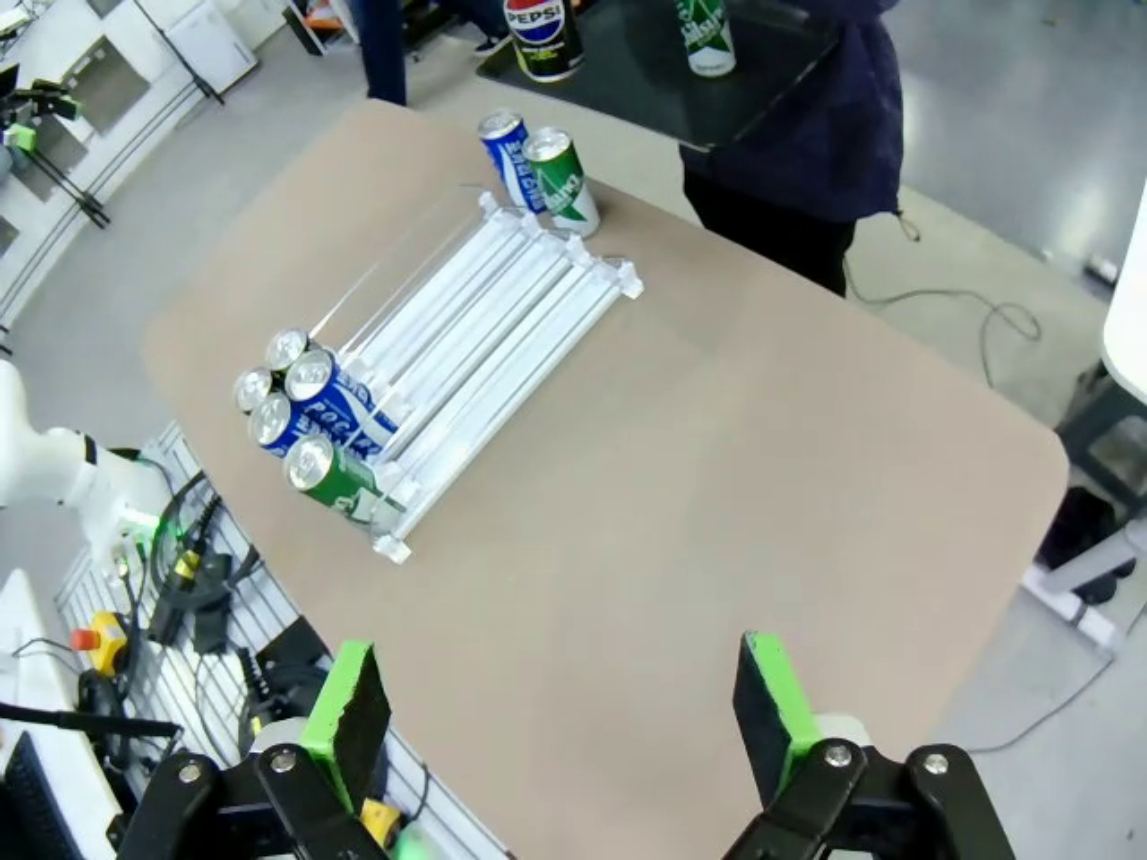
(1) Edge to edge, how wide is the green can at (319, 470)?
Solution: 5.0 cm
